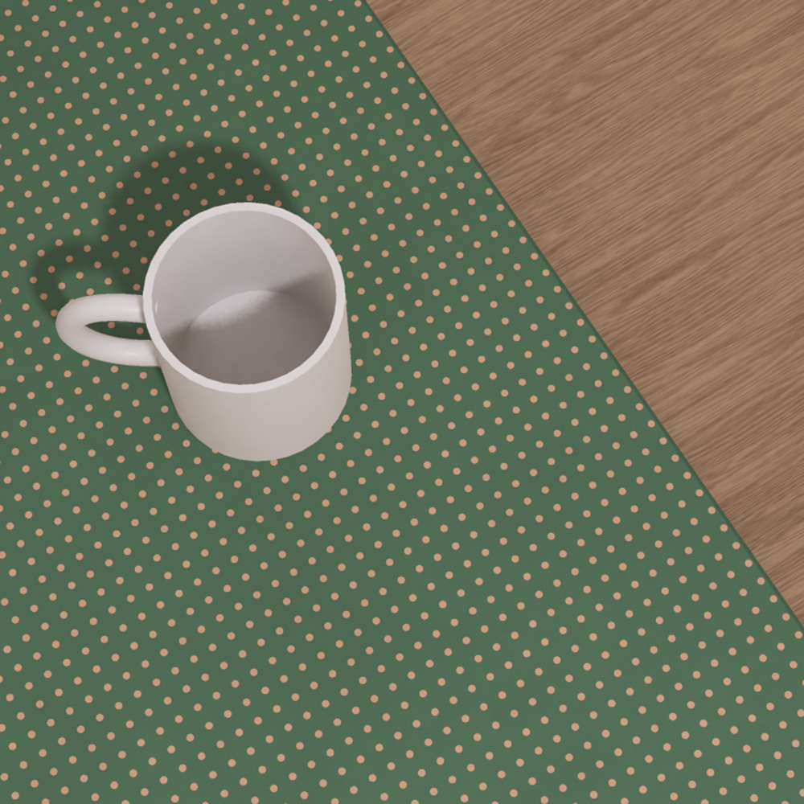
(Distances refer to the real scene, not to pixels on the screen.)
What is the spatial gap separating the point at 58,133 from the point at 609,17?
37.35 inches

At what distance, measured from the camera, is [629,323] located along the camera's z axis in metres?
1.74

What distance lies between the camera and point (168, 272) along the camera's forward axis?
2.749 feet

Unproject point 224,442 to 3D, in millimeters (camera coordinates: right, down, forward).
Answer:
(-67, 15, 875)

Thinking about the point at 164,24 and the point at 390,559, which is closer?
the point at 390,559

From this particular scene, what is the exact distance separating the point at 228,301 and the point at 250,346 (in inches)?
0.80

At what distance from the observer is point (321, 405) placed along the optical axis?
859 mm

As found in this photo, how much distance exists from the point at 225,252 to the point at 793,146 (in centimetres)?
99.6

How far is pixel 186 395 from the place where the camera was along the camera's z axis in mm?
837

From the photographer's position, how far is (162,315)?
849 millimetres

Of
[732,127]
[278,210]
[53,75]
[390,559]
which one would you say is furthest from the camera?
[732,127]

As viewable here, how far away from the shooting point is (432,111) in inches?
36.82

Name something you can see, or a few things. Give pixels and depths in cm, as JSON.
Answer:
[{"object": "mug", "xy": [235, 329], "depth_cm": 90.4}]

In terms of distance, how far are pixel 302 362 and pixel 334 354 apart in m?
0.07

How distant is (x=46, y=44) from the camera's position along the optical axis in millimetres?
945

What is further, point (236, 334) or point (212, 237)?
point (236, 334)

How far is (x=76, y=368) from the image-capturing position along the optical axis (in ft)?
2.97

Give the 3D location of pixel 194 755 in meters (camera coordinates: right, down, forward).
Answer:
(-0.077, 0.132, 0.860)
